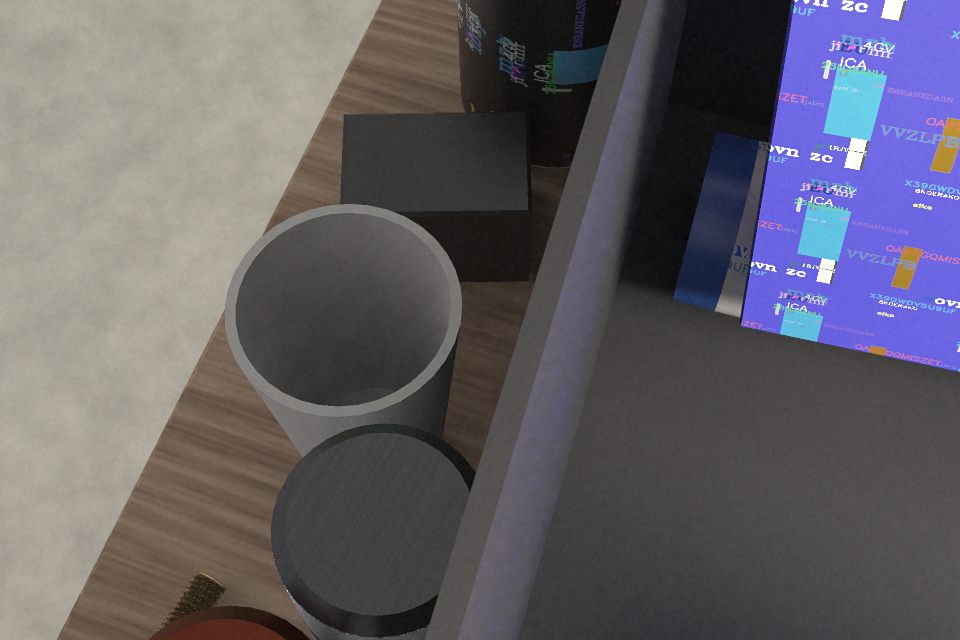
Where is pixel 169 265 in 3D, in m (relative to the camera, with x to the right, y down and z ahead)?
(-0.327, -0.057, 1.405)

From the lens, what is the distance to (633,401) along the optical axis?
47.1cm

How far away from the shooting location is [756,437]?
0.47 meters

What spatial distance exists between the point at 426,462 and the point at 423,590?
3.1cm

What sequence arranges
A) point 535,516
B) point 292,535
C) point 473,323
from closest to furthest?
point 292,535, point 535,516, point 473,323

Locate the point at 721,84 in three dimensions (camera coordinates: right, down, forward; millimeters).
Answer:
(92, -89, 506)

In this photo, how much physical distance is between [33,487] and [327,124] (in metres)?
0.89

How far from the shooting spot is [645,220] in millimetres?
503

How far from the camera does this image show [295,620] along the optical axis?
44.1cm

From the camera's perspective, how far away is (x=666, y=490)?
456 mm

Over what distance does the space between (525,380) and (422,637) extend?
0.10 meters

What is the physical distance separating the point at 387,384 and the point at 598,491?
83 mm

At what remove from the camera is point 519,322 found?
1.602 feet

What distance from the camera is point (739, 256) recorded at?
1.439 ft

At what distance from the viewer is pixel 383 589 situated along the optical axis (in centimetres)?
31.0

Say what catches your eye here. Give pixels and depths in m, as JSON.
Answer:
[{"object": "can", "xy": [370, 531], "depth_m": 0.316}]

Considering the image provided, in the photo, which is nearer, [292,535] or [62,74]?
[292,535]

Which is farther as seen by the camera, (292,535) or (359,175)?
(359,175)
